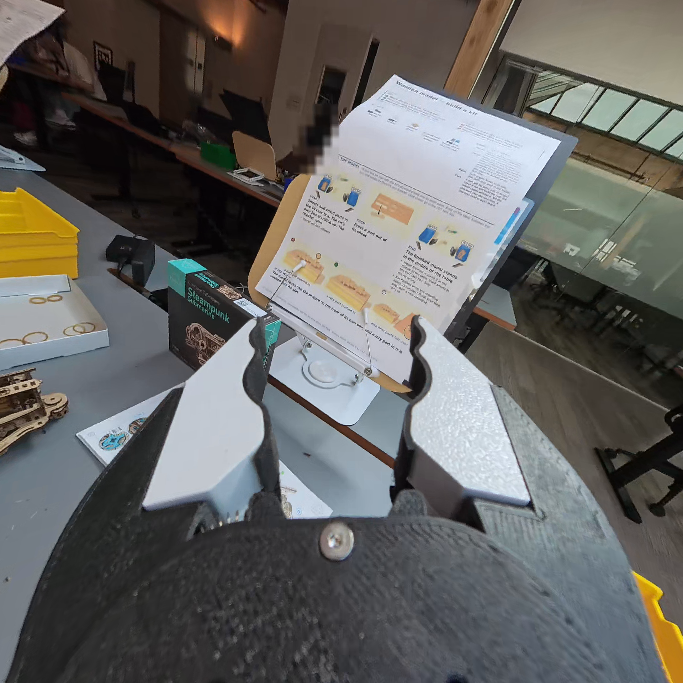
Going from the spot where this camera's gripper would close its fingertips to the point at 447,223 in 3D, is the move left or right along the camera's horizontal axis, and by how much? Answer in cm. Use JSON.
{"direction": "right", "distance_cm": 14.4}

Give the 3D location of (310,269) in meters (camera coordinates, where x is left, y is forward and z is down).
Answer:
(0.049, 0.456, -0.115)

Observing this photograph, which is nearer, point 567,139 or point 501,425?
point 501,425

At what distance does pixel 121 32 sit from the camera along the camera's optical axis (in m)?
4.733

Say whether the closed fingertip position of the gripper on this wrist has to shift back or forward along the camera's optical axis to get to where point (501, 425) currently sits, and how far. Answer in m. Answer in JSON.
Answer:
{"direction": "back", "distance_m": 0.077}

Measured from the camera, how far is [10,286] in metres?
0.476

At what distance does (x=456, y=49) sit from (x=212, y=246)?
3.670 meters

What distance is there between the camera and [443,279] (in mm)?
390

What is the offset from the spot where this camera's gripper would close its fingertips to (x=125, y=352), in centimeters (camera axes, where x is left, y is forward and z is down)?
(35.6, 32.2, 3.1)

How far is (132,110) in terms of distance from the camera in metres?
1.971

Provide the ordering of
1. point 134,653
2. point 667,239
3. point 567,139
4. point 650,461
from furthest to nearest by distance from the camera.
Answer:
point 667,239 → point 650,461 → point 567,139 → point 134,653

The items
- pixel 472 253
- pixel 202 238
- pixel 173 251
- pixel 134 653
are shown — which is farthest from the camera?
pixel 202 238

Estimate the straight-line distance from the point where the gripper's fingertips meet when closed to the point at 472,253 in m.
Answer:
0.299

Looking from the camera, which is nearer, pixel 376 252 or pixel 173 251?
pixel 376 252

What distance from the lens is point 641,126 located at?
2754 mm

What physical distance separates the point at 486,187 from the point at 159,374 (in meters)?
0.554

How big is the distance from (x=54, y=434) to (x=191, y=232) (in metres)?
2.959

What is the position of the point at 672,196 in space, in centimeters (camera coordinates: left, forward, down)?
(-348.0, 301.6, -152.6)

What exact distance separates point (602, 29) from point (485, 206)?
3926 mm

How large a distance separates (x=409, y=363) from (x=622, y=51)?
405.2cm

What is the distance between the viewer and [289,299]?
1.518 ft

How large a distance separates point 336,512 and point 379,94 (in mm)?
631

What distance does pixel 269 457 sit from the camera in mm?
75

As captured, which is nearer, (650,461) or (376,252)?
(376,252)

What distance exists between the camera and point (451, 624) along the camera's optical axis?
0.135 feet

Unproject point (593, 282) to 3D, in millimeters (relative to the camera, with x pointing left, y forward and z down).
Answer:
(-3300, 3746, -765)

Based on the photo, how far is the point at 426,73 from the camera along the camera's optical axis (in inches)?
140.74
